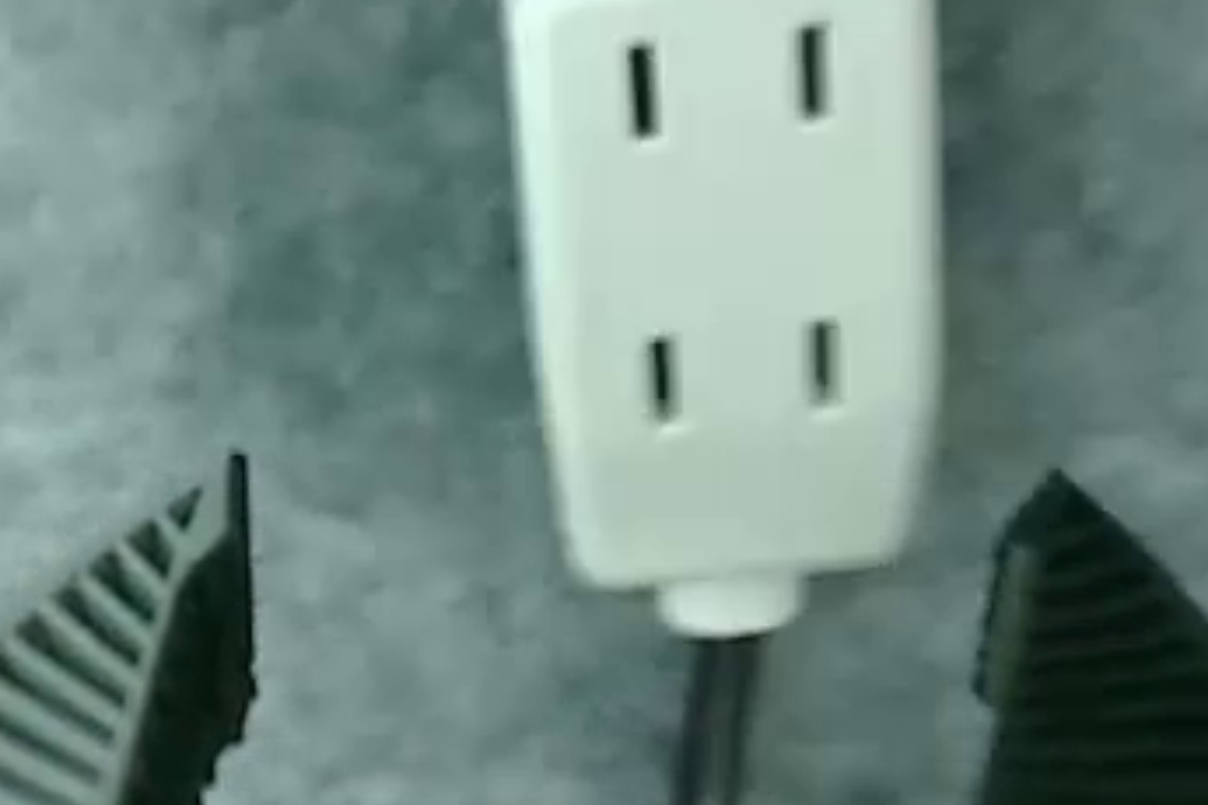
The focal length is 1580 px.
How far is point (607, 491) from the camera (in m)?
0.119
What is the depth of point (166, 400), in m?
0.138
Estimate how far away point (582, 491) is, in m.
0.119
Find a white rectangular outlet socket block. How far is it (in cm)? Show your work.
Position in the image: (723, 99)
Opposite edges: (528, 281), (937, 251)
Size in the image = sqrt((937 - 528)**2 + (281 - 251)**2) = 410 px
Real size ~ 3.0 cm
Distance from the camera = focal length * real size / size in the image = 1580 * 3.0 / 410 = 11.6 cm
